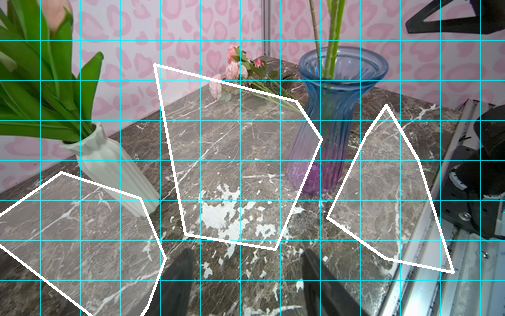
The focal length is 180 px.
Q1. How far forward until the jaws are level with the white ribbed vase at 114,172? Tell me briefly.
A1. Still 0.167 metres.

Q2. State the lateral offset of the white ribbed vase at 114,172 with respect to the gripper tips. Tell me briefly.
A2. 0.200 metres to the left, roughly.

